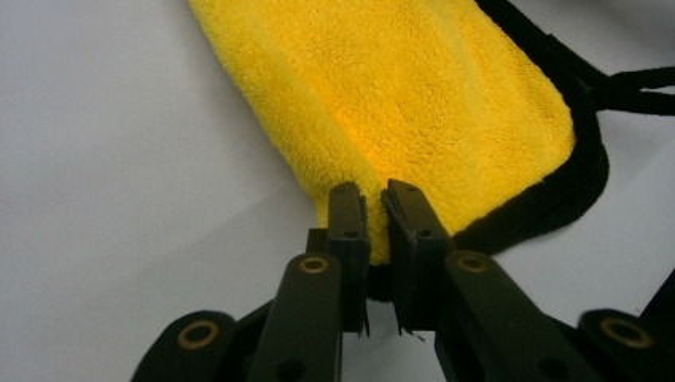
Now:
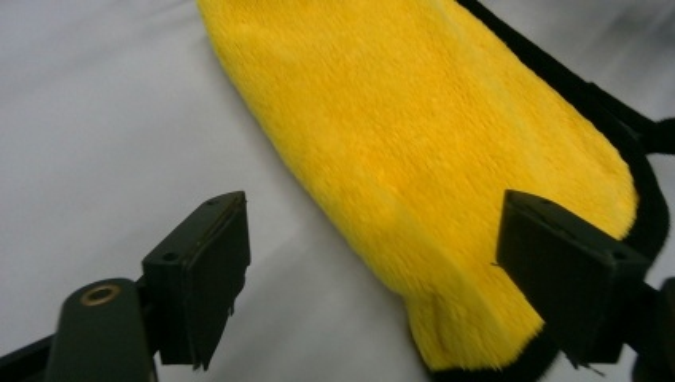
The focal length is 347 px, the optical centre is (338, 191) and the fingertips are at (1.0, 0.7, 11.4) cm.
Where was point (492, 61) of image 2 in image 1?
[450, 6]
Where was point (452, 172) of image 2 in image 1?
[384, 99]
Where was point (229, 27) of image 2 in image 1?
out of view
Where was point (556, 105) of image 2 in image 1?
[507, 52]
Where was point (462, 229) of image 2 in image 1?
[381, 154]
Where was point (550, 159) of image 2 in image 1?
[487, 100]
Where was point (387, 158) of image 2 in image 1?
[320, 80]
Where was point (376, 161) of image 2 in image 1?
[309, 81]
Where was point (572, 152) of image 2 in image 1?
[512, 96]
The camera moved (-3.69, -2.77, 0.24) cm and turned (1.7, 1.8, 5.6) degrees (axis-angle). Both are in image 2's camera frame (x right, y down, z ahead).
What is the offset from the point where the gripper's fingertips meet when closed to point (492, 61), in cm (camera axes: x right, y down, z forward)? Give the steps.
In image 1: (450, 6)
Lens distortion: small
With the camera's turn undone = (450, 6) rotated by (-1.7, -1.8, -5.6) degrees = (419, 11)
Parallax in x = 419 - 492 = -73 px
Pixels from centre = 419 - 338 = 81 px
Depth = (focal length × move right - pixels from centre × move ahead) / parallax = (347 × (-3.69) - 81 × 0.24) / (-73) = (-1280.43 - 19.44) / (-73) = -1299.87 / (-73) = 17.8 cm
Right of the camera = (x - centre x) × depth / focal length = (492 - 338) × 17.8 / 347 = 7.9 cm
Down from the camera = (y - centre y) × depth / focal length = (61 - 191) × 17.8 / 347 = -6.7 cm
From the fingertips = (right, down, depth) - fingertips = (7.9, -6.7, 17.8) - (1.0, 0.7, 11.4) = (6.9, -7.4, 6.4) cm
Would closing now pinch that exact spot? no
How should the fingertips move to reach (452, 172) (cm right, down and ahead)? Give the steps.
In image 1: (384, 99)
Lens distortion: small
With the camera's turn undone = (384, 99) rotated by (-1.7, -1.8, -5.6) degrees = (364, 107)
Parallax in x = 364 - 452 = -88 px
Pixels from centre = 364 - 338 = 26 px
Depth = (focal length × move right - pixels from centre × move ahead) / parallax = (347 × (-3.69) - 26 × 0.24) / (-88) = (-1280.43 - 6.24) / (-88) = -1286.67 / (-88) = 14.6 cm
Right of the camera = (x - centre x) × depth / focal length = (452 - 338) × 14.6 / 347 = 4.8 cm
Down from the camera = (y - centre y) × depth / focal length = (172 - 191) × 14.6 / 347 = -0.8 cm
From the fingertips = (right, down, depth) - fingertips = (4.8, -0.8, 14.6) - (1.0, 0.7, 11.4) = (3.8, -1.5, 3.2) cm
Would closing now pinch that exact spot? no
